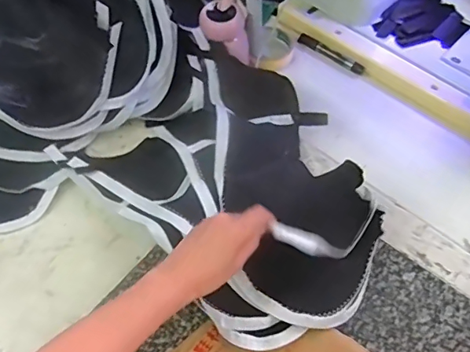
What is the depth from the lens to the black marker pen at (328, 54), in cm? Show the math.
Edges: (298, 36), (364, 72)
Real span across the line of sight ≈ 13.0 cm
Span in the image = √((364 - 298)² + (72 - 36)²) = 75 px
Focal length ≈ 490 px
Distance from the camera = focal length · real span / span in the image = 490 · 13.0 / 75 = 84.9 cm
